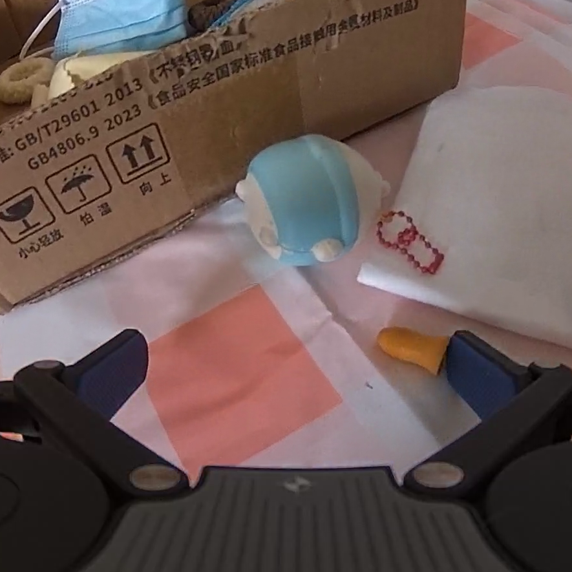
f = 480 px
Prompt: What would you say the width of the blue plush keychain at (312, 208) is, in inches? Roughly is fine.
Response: 2 in

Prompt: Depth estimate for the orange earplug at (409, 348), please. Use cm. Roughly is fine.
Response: 15 cm

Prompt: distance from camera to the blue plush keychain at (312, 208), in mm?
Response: 154 mm

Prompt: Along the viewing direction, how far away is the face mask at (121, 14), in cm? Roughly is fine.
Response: 26 cm

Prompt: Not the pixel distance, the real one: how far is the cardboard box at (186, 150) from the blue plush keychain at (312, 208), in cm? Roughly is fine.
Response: 6 cm

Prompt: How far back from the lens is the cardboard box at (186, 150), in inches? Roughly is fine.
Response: 7 in

